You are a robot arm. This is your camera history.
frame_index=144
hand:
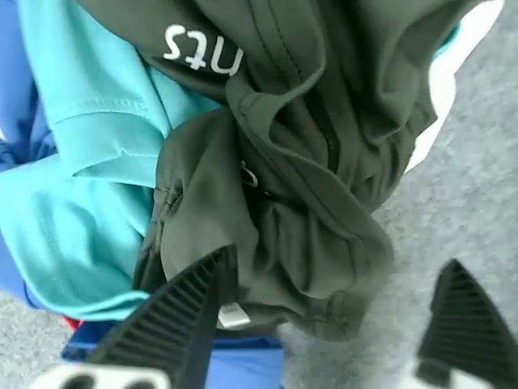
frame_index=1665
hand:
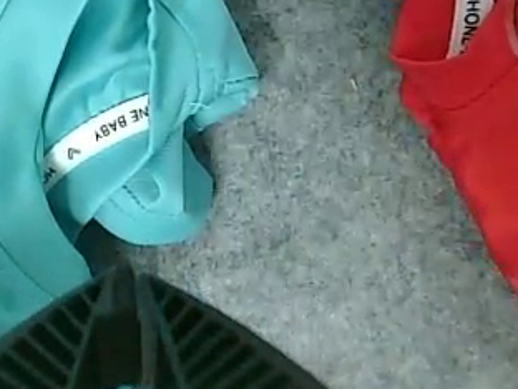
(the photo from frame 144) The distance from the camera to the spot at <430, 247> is 23.0cm.
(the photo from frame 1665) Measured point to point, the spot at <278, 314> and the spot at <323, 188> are 4.4cm apart.
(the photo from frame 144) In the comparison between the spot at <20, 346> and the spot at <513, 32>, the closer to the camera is the spot at <513, 32>.
